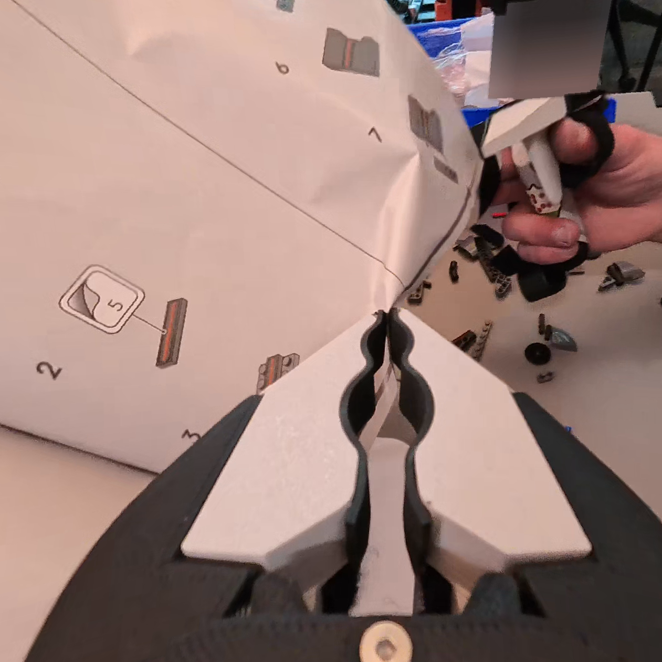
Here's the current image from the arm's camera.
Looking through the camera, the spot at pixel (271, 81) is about 16.4 centimeters away.
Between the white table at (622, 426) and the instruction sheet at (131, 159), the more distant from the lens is the white table.
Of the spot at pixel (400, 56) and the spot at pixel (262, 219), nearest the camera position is the spot at pixel (262, 219).
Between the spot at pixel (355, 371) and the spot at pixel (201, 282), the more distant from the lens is the spot at pixel (201, 282).
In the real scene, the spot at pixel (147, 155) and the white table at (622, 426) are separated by 37.4 centimeters, point to point.
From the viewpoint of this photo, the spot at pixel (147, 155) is 15.4 centimeters away.
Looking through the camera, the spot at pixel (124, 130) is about 15.5 centimeters away.
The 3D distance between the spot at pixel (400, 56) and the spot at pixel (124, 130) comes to 11.1 centimeters.
